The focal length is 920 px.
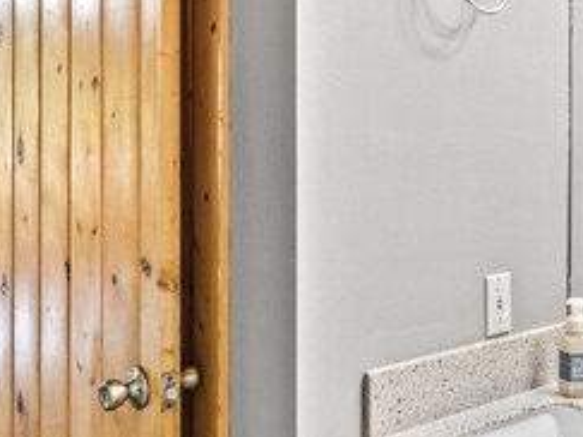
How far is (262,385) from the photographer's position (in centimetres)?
154

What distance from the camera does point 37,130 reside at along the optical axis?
1.94m

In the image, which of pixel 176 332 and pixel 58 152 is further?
pixel 58 152

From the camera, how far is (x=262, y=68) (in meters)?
1.51

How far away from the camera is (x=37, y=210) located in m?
1.95

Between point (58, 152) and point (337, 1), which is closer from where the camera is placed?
point (337, 1)

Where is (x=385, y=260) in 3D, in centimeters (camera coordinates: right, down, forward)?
(16, 7, 158)

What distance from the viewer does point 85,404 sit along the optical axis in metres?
1.78

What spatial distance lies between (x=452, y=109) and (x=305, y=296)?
18.3 inches

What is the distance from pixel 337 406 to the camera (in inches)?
60.2

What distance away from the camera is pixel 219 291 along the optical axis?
62.5 inches

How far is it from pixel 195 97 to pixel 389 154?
355mm

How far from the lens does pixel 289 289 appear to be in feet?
4.82

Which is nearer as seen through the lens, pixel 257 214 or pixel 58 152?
pixel 257 214

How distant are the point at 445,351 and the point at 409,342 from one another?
88 mm

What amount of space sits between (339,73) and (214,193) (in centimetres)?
30

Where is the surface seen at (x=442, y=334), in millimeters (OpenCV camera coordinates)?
(278, 212, 1679)

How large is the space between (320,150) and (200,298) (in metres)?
0.36

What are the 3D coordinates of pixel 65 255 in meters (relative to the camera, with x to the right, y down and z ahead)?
(-0.42, 0.07, 1.83)

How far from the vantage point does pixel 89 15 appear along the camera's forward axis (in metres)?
1.72

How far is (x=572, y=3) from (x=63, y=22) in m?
1.03
